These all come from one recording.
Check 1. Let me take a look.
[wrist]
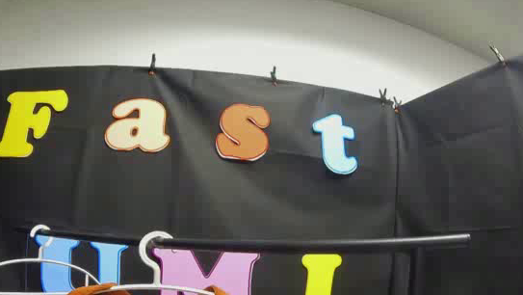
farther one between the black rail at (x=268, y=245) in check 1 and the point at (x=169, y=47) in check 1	The point at (x=169, y=47) in check 1
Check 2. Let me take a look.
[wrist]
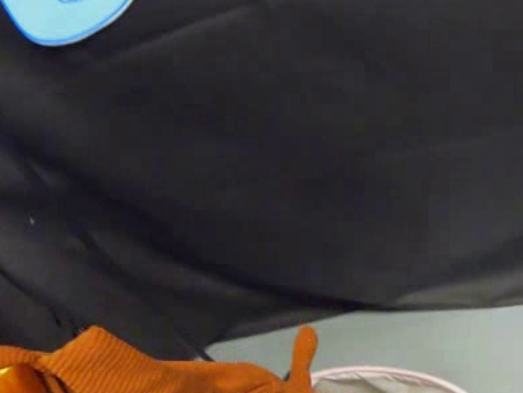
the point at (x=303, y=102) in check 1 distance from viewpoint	1.295 metres
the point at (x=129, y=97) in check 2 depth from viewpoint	0.698 metres
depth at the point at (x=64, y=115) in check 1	0.944 metres
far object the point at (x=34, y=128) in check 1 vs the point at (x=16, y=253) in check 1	The point at (x=34, y=128) in check 1
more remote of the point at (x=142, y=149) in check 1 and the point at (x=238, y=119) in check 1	The point at (x=238, y=119) in check 1
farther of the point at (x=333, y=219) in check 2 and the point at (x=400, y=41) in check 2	The point at (x=333, y=219) in check 2
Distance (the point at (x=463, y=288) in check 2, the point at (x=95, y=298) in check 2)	0.972 metres
